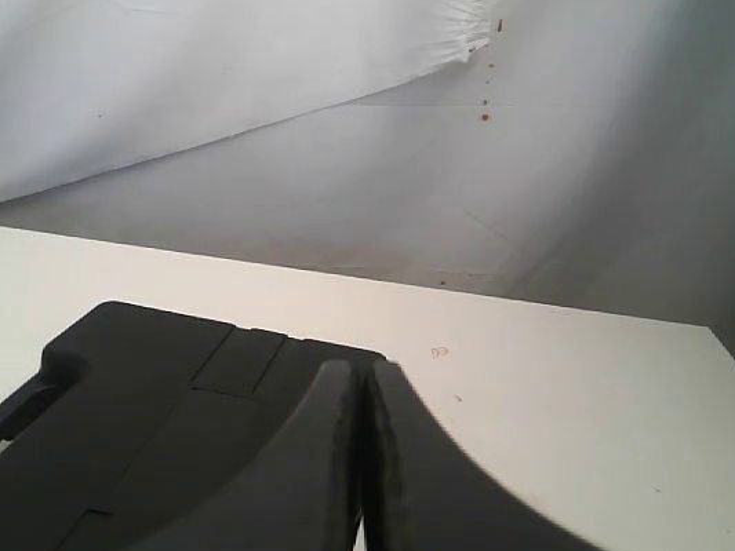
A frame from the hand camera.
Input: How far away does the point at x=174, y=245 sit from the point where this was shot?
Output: 105.6 cm
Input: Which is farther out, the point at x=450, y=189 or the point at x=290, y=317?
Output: the point at x=450, y=189
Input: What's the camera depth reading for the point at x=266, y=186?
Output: 100.1 cm
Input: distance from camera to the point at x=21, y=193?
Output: 103.4 cm
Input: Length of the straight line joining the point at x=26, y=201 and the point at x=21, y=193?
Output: 1.8 cm
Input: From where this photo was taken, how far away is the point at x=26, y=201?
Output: 104.7 cm
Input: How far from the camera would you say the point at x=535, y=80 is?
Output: 91.3 cm
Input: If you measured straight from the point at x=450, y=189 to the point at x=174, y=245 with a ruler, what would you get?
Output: 43.5 cm
